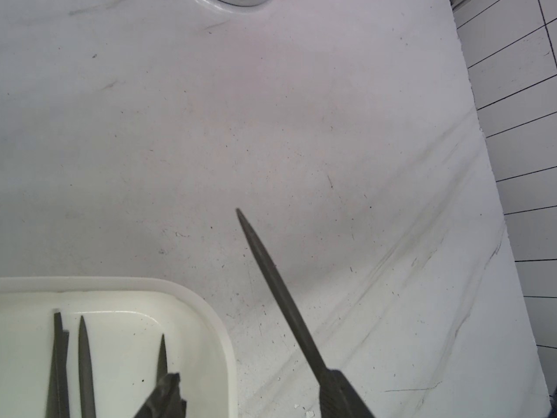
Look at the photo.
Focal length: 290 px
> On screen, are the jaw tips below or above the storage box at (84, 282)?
In the 2D image, the jaw tips are below the storage box at (84, 282).
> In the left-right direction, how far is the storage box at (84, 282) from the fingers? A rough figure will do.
Roughly 4 in to the left for the storage box at (84, 282).
